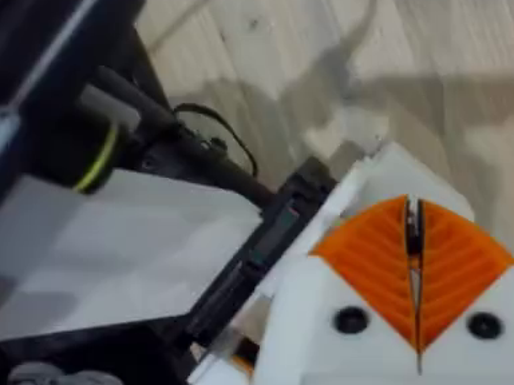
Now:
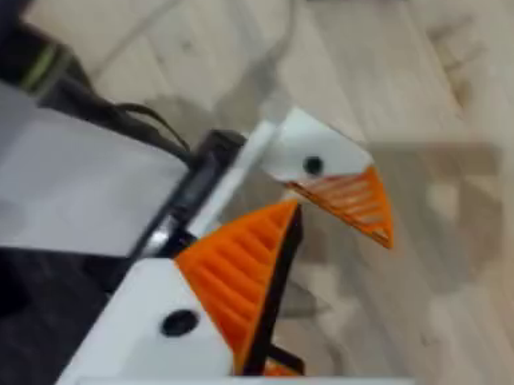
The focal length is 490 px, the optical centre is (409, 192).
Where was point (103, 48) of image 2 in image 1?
[163, 20]
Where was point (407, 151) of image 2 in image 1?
[487, 164]
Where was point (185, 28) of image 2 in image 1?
[253, 3]
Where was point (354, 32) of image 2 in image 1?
[442, 22]
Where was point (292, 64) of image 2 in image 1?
[368, 54]
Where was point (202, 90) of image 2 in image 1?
[268, 75]
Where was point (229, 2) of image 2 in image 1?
out of view
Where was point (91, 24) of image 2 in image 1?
out of view
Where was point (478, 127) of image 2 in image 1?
out of view
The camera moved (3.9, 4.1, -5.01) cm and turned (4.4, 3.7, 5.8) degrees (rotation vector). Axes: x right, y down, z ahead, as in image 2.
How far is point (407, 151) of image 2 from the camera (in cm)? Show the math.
Same point in image 1: (487, 164)
Lens distortion: small
With the camera's turn undone = (487, 164) rotated by (-4.4, -3.7, -5.8) degrees = (453, 196)
Parallax in x = 453 − 407 = 46 px
Pixels from centre = 453 − 409 = 44 px
Depth = (focal length × move right − pixels from centre × move ahead) ÷ parallax = (490 × 3.9 − 44 × (-5.01)) ÷ 46 = (1911 − (-220.44)) ÷ 46 = 2131.44 ÷ 46 = 46.3 cm
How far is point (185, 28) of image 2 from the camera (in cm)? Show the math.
Same point in image 1: (253, 3)
Lens distortion: small
With the camera's turn undone = (253, 3) rotated by (-4.4, -3.7, -5.8) degrees = (205, 59)
Parallax in y = 59 − 28 = 31 px
Pixels from centre = 59 − 192 = -133 px
Depth = (focal length × move down − pixels from centre × move ahead) ÷ parallax = (490 × 4.1 − (-133) × (-5.01)) ÷ 31 = (2009 − 666.33) ÷ 31 = 1342.67 ÷ 31 = 43.3 cm
